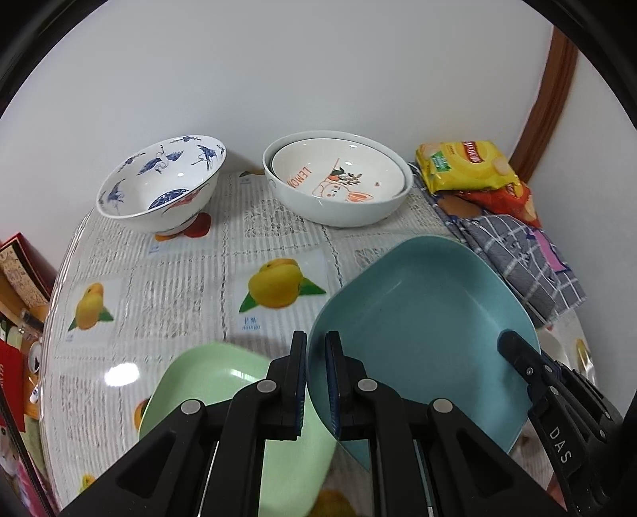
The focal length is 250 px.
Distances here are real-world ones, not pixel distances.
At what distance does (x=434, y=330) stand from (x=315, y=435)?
0.110 m

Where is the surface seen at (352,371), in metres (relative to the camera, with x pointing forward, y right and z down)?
(0.090, 0.015, 0.037)

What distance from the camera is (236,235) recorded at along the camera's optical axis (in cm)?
28.8

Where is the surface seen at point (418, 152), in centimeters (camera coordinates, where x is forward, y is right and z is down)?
(38.1, 19.2, -23.0)

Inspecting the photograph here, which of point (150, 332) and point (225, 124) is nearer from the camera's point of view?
point (150, 332)

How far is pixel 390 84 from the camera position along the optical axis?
0.293m

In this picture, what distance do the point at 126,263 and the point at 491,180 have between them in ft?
1.860

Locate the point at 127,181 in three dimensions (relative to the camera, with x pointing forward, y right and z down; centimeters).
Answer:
(25.6, -27.0, -13.7)

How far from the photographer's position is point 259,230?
29.6 centimetres

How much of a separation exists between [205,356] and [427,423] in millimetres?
171

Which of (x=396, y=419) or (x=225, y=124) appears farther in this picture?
(x=225, y=124)

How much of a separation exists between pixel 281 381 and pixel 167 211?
217 millimetres

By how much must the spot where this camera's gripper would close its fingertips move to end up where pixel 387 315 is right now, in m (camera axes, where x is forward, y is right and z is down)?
(0.013, 0.044, -0.011)

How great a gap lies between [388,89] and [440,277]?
0.342 m

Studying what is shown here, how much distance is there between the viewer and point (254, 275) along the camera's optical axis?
25.0cm

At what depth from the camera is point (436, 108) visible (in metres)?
0.334

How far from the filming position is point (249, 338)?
21.9 centimetres

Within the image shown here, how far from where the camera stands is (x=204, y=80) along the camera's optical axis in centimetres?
23.6

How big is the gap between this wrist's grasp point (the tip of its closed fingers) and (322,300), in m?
0.119

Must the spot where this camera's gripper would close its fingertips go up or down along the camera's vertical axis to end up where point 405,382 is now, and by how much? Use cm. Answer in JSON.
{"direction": "down", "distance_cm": 2.7}

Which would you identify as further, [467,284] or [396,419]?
[467,284]

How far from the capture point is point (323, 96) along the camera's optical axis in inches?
11.86

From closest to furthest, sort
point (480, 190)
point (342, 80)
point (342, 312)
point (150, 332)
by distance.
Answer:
point (342, 312)
point (150, 332)
point (342, 80)
point (480, 190)

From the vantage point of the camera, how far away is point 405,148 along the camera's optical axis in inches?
15.90

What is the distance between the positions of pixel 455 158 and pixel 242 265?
1.237 feet

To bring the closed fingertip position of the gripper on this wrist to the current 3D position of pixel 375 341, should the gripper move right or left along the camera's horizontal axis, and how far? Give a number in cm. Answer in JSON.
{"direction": "right", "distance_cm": 3.6}

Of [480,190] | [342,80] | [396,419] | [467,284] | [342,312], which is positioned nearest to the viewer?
[396,419]
